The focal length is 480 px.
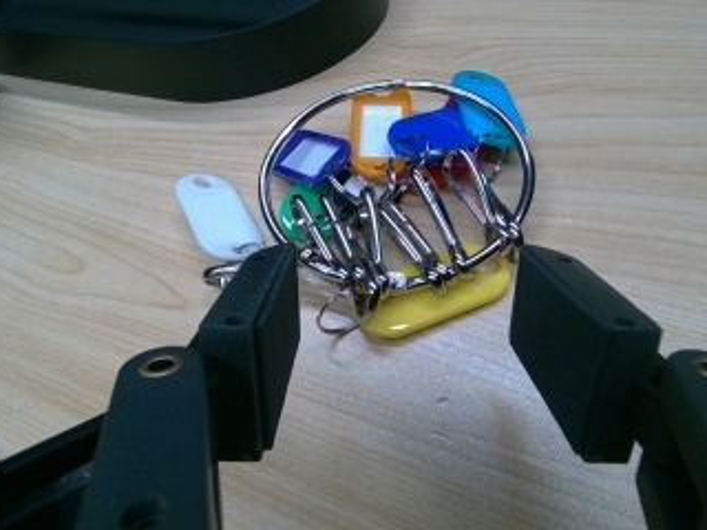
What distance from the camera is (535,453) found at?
0.368 ft

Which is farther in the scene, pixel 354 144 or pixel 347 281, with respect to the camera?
pixel 354 144

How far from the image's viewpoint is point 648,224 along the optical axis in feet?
0.474

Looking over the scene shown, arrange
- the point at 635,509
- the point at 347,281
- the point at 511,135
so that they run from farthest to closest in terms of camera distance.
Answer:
the point at 511,135 → the point at 347,281 → the point at 635,509

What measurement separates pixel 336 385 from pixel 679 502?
3.36 inches

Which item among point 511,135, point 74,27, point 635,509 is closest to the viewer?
point 635,509

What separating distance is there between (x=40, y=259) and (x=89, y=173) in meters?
0.046

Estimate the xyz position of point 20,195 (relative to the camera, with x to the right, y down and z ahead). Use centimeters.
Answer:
(-14.1, -3.0, 20.7)

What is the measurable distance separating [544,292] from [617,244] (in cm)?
7.4

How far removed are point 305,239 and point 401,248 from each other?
0.030 meters

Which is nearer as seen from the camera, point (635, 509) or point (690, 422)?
point (690, 422)

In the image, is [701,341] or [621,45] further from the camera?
[621,45]

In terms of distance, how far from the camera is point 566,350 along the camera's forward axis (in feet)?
0.256

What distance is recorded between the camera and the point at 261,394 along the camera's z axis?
0.246 feet

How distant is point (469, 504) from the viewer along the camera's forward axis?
109 mm

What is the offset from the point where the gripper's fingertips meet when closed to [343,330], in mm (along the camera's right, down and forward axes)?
(-15, 12, 28)

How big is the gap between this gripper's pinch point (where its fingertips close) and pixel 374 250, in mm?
30

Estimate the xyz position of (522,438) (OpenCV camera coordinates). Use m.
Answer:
(0.041, 0.042, 0.115)

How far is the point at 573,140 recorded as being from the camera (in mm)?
171

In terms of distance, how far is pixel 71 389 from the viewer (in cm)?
14.5

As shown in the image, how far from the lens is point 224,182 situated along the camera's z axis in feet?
0.591

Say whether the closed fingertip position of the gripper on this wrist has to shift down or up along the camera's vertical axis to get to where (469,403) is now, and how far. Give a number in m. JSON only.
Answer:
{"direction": "down", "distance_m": 0.029}

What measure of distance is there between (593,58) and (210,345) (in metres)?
0.200

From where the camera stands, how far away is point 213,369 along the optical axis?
2.88 inches

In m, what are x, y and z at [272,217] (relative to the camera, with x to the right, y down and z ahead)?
(-0.026, -0.015, 0.157)

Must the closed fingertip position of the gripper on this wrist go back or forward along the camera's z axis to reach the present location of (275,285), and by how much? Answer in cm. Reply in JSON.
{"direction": "back", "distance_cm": 2.5}

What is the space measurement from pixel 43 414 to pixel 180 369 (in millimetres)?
103
